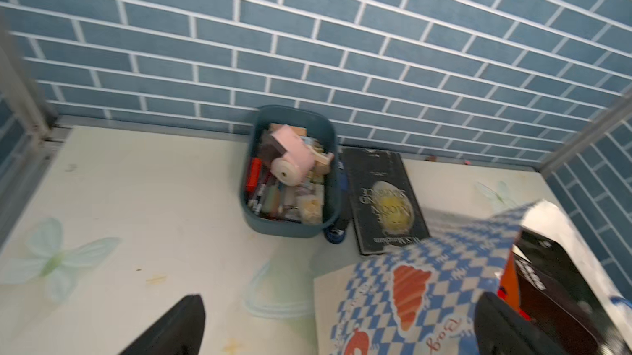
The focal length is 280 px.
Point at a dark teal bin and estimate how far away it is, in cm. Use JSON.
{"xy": [273, 114], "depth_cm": 57.3}
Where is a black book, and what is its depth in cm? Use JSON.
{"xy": [387, 217], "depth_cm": 54.0}
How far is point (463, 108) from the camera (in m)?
0.641
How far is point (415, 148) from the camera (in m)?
0.727
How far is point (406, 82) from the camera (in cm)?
56.9
